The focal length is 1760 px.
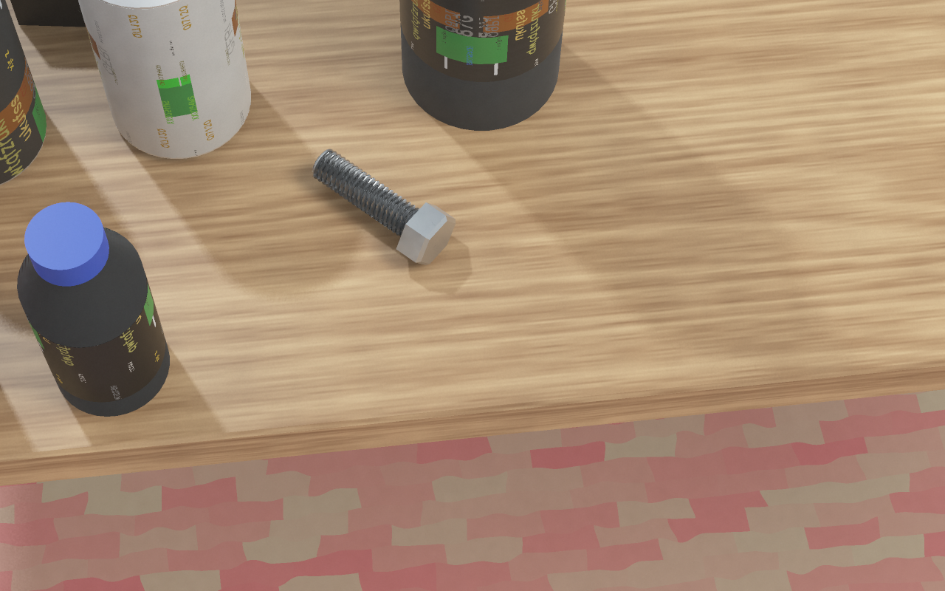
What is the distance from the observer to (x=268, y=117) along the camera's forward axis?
834 millimetres

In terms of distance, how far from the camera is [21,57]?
776 mm

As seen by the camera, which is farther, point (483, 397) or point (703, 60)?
point (703, 60)

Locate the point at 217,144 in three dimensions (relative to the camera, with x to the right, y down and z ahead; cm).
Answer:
(-11.9, -7.0, 81.8)

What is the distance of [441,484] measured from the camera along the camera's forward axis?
1.60 meters

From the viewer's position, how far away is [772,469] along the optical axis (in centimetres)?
161.0

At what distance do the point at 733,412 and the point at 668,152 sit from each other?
840mm

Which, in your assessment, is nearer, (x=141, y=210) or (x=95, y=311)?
(x=95, y=311)

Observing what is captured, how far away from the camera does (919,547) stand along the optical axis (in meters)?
1.58

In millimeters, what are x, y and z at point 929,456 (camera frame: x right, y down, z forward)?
(421, 148, 1618)

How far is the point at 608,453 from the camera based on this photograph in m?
1.61

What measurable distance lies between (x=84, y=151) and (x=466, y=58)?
0.615ft

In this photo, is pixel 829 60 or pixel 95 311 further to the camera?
pixel 829 60

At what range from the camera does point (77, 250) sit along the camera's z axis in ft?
2.20

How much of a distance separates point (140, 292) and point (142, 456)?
96mm

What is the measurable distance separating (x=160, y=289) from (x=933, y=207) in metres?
0.36

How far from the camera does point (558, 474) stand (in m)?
1.60
